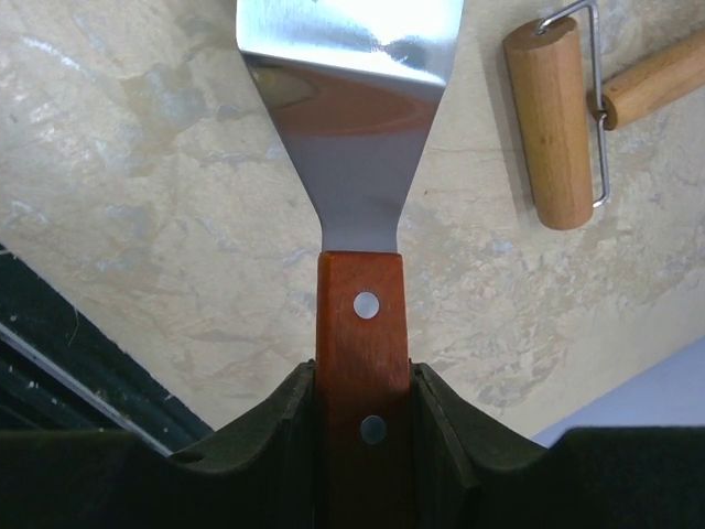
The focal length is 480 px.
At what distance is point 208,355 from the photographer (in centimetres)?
25.8

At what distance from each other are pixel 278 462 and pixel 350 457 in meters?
0.049

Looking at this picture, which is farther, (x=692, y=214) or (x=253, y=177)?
(x=692, y=214)

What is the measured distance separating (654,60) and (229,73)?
0.200m

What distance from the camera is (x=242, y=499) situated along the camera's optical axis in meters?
0.048

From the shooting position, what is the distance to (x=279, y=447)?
7.4cm

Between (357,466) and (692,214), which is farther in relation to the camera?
(692,214)

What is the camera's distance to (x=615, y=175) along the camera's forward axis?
0.933 feet

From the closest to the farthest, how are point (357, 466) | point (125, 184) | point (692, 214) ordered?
point (357, 466), point (125, 184), point (692, 214)

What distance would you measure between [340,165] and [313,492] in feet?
0.303

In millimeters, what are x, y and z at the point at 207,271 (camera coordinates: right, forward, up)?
(-68, 229, -3)

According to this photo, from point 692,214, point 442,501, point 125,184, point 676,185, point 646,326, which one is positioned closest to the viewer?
point 442,501

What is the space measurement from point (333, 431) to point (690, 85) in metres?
0.239

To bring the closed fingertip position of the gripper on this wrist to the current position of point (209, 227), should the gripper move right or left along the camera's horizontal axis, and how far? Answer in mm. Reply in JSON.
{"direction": "left", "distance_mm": 68}

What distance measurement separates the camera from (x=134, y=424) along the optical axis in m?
0.292

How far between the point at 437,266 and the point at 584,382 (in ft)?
0.778

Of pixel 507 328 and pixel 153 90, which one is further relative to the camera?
pixel 507 328

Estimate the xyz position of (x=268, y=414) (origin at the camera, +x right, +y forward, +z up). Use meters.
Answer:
(-0.016, 0.092, -0.029)

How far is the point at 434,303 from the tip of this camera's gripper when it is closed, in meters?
0.153

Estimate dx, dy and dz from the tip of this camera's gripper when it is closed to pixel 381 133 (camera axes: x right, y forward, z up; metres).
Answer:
(0.006, 0.008, 0.071)

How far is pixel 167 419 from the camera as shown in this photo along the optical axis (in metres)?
0.299

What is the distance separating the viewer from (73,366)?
0.254 meters

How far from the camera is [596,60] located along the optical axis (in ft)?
0.705

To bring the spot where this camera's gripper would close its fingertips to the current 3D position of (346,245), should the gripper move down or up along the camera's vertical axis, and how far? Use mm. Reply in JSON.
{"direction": "up", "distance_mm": 34}

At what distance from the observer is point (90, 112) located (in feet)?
0.580

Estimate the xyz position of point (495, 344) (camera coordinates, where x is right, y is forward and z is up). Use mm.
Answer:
(103, 339, -57)

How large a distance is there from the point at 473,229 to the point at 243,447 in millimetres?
220
